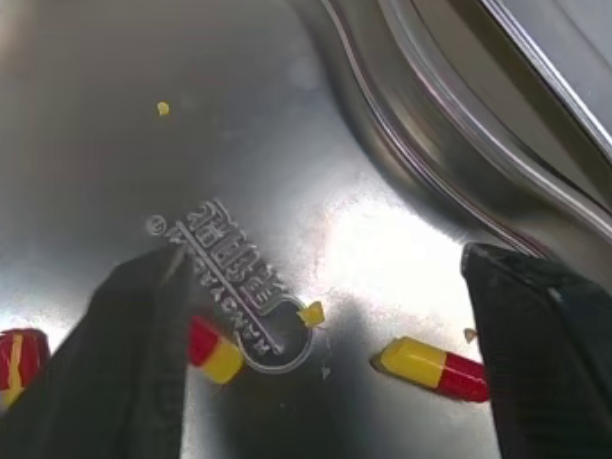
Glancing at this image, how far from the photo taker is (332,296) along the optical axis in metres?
0.140

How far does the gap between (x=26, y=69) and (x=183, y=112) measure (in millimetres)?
33

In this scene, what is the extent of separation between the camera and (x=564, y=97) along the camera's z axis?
5.42 inches

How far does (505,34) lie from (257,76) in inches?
1.99

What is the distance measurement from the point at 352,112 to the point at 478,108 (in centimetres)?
2.6

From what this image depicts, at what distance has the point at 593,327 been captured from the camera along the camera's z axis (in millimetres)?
71

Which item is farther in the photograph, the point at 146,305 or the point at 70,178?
the point at 70,178

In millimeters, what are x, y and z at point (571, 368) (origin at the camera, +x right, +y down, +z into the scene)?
(25, 13, 69)

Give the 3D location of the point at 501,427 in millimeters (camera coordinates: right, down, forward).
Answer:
(24, 24, 88)

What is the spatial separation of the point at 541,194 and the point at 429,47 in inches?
1.29

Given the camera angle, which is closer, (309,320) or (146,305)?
(146,305)

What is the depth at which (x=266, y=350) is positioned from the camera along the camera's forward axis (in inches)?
5.42

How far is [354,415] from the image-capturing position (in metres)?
0.136

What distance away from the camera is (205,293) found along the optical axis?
0.139 meters

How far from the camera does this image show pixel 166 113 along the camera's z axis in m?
0.146

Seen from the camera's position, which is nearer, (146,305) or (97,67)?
(146,305)

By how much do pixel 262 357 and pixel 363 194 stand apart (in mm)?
38

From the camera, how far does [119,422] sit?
61mm

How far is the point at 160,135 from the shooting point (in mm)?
146

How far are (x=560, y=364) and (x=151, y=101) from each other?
103 millimetres

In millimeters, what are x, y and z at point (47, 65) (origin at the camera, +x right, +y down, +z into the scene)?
(-53, -34, 142)
